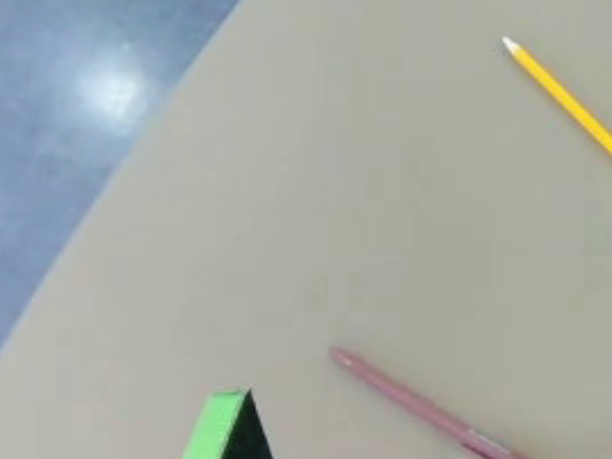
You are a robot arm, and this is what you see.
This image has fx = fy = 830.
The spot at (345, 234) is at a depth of 52 centimetres.
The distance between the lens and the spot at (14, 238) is 191 centimetres.
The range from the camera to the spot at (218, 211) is 56 centimetres.
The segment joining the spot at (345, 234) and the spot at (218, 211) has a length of 9 centimetres.
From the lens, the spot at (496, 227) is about 49 centimetres away.
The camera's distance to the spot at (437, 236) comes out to 50 centimetres.
